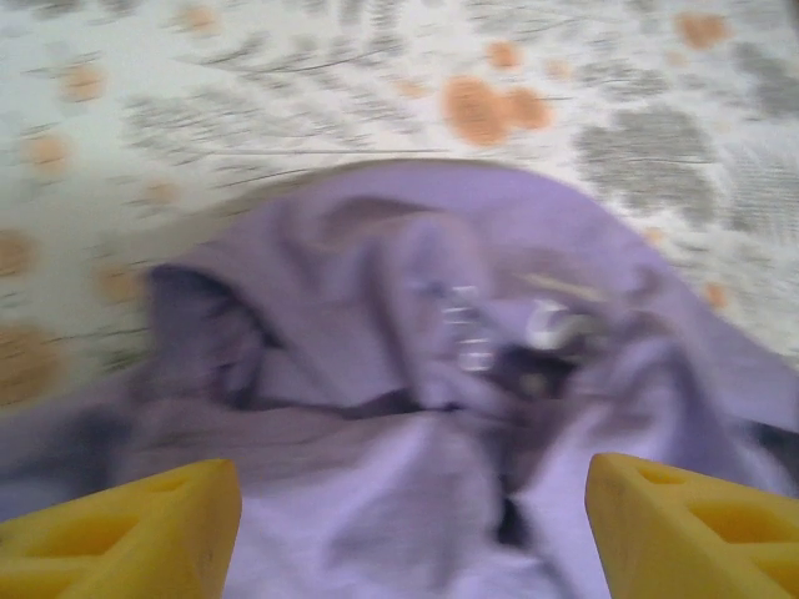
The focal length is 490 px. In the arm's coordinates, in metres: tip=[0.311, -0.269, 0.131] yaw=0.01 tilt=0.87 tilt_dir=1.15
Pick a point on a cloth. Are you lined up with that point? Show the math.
Cloth: at (413, 412)
Going straight down, the gripper lands at: (316, 472)
Error right in the image ~ 0.039 m
Error up in the image ~ 0.021 m
Image right, in the arm's axes = (cos(yaw), sin(yaw)) = (cos(0.01), sin(0.01)) = (1.000, 0.010)
Image up, in the arm's axes = (-sin(yaw), cos(yaw)) = (-0.010, 1.000)
Move = error right * image right + error up * image up = 0.039 * (1.000, 0.010) + 0.021 * (-0.010, 1.000) = (0.039, 0.021) m
Target = tip + move = (0.311, -0.269) + (0.039, 0.021) = (0.350, -0.248) m
Length of the move = sqrt(0.039**2 + 0.021**2) = 0.044 m
Lined up (within 0.02 m)? 0.044 >= 0.02, so no
